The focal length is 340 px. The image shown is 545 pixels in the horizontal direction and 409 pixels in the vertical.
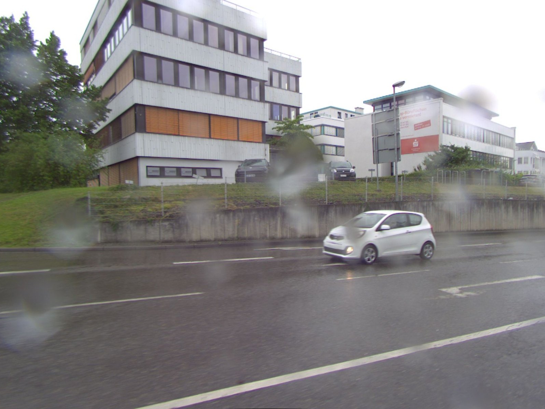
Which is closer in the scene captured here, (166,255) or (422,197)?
(166,255)

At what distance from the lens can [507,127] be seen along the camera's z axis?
57184mm

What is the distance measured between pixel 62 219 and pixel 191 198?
15.5 feet

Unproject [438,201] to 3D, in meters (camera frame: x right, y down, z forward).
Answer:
(9.65, -0.16, 19.60)

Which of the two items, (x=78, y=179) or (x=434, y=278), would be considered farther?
(x=78, y=179)

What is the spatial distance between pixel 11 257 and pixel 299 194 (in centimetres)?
1161

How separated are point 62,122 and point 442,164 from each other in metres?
34.4

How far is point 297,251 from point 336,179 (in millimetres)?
6079

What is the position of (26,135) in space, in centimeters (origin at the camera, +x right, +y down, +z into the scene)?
(-1195, -323, 1620)

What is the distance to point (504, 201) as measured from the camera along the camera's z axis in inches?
901

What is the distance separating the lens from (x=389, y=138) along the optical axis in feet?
61.1

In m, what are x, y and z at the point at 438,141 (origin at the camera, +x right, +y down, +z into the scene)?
(19.40, -7.10, 39.36)

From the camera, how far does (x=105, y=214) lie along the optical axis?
1221 centimetres

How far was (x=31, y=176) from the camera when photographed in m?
16.8

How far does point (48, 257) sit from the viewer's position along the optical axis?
1155 cm

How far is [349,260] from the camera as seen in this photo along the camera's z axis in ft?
31.9

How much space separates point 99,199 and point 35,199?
10.3 feet

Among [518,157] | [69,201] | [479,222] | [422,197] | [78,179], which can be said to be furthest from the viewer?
[518,157]

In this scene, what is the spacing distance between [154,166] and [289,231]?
11.8m

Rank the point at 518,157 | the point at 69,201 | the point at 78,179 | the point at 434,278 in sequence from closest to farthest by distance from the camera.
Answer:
the point at 434,278, the point at 69,201, the point at 78,179, the point at 518,157

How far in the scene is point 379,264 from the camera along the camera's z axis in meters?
9.40

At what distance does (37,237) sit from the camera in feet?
37.2

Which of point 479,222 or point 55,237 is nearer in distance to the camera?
point 55,237
